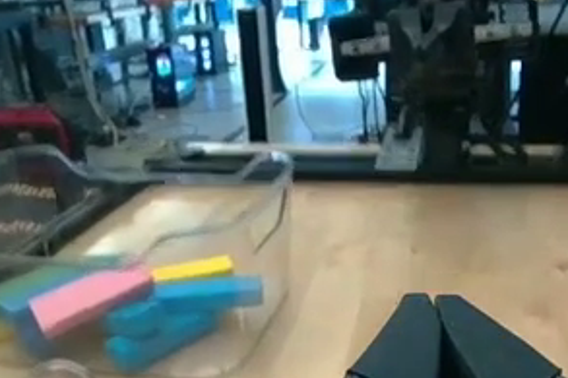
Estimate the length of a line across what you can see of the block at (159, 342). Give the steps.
Physical size: about 7.8 cm
Edges: (111, 360), (220, 320)
Size in the image = sqrt((220 - 111)^2 + (360 - 320)^2) = 116 px
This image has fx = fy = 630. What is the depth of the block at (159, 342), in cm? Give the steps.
Distance = focal length * physical size / size in the image = 630 * 7.8 / 116 = 42.4 cm
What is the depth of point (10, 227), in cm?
54.3
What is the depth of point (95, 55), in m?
4.54
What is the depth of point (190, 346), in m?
0.44
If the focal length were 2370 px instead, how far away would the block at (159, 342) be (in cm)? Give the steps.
Distance = focal length * physical size / size in the image = 2370 * 7.8 / 116 = 159.4 cm
